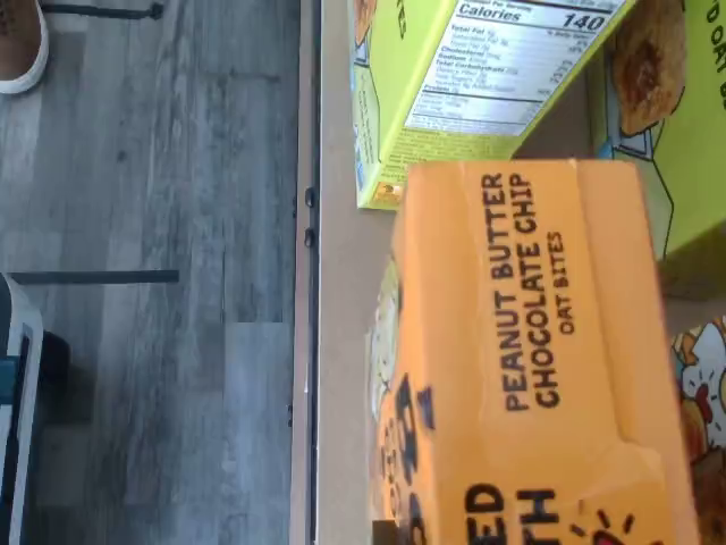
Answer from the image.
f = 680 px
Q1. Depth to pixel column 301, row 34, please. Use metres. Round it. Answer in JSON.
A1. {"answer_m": 1.14}

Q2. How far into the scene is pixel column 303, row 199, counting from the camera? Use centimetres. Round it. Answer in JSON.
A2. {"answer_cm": 102}

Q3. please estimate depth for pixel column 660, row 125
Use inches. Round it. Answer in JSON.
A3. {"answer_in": 10}

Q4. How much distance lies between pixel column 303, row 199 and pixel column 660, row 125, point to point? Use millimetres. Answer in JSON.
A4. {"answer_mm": 790}

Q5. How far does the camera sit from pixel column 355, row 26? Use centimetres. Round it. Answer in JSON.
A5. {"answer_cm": 29}

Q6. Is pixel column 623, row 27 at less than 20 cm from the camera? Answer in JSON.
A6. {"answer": false}

